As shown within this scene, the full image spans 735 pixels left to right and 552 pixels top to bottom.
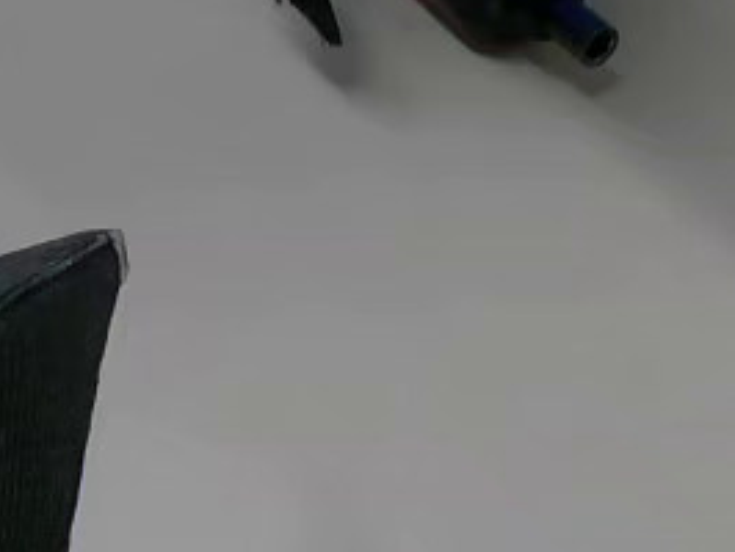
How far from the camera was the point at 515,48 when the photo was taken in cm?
25.5

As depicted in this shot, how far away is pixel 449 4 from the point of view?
0.808ft

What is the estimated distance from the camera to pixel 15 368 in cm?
7.7

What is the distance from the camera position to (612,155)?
0.229 meters

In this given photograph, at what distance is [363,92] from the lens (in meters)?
0.254

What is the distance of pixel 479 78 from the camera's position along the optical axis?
25.1 cm
